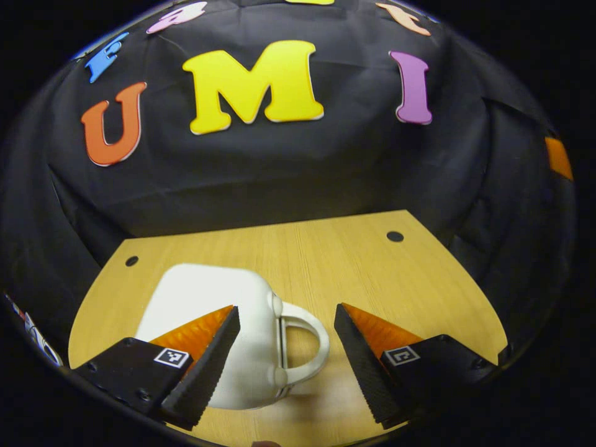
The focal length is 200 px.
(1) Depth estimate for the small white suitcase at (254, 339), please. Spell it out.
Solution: Seventeen centimetres.
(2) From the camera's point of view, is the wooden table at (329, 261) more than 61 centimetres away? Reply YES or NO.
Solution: NO.
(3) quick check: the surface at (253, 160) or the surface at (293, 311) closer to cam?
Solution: The surface at (293, 311).
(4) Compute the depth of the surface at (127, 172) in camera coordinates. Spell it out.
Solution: Forty centimetres.
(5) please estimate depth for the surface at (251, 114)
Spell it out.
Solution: Thirty-nine centimetres.
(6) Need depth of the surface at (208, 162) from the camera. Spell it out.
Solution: Forty-four centimetres.
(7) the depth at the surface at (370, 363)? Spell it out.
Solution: Seven centimetres.
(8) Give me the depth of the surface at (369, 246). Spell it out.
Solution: Fifty-one centimetres.
